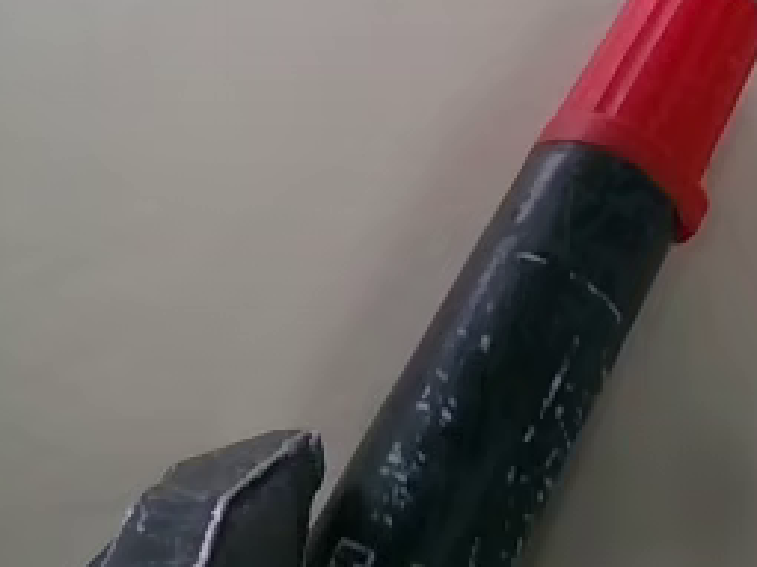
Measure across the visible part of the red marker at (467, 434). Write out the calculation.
True size: about 1.7 cm
Edge pixels: (389, 394), (555, 480)
Apparent size = sqrt((555 - 389)^2 + (480 - 394)^2) = 187 px
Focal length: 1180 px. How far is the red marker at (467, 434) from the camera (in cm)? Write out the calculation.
Distance = focal length * true size / apparent size = 1180 * 1.7 / 187 = 10.7 cm
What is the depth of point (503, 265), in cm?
11.2
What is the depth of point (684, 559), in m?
0.115
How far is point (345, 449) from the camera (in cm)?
12.0
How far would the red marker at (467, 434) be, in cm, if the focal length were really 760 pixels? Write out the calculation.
Distance = focal length * true size / apparent size = 760 * 1.7 / 187 = 6.9 cm
